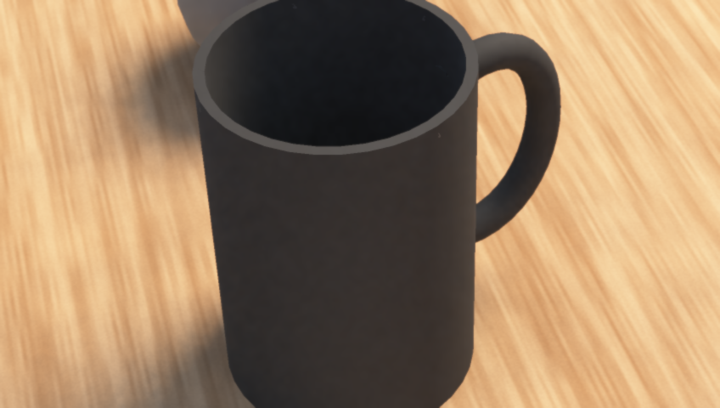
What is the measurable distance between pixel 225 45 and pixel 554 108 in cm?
9.6

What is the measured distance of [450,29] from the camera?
1.359 ft

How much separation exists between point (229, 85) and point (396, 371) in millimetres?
87

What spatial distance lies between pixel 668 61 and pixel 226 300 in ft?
0.68

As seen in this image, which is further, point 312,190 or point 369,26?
point 369,26

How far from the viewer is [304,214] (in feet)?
1.28

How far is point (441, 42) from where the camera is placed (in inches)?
16.61

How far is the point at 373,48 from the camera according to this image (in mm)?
439

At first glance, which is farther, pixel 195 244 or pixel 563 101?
pixel 563 101

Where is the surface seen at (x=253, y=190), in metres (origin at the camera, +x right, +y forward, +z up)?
(-0.026, 0.393, 0.003)

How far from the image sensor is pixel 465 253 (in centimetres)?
42.6

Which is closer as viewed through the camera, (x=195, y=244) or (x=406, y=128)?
(x=406, y=128)

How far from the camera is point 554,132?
460mm

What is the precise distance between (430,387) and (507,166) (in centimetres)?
10.9

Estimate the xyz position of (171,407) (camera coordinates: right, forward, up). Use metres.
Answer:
(-0.052, 0.453, -0.056)

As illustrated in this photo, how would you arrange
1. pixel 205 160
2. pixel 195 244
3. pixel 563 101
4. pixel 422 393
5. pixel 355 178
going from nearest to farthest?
pixel 355 178
pixel 205 160
pixel 422 393
pixel 195 244
pixel 563 101

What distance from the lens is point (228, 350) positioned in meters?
0.46

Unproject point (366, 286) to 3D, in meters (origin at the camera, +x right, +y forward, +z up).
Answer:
(0.002, 0.406, -0.020)

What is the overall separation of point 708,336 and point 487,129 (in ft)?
0.37

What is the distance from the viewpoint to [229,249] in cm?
41.7

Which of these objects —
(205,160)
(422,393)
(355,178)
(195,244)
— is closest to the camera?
(355,178)

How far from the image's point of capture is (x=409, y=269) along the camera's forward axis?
1.337ft

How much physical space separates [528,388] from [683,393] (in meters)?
0.04
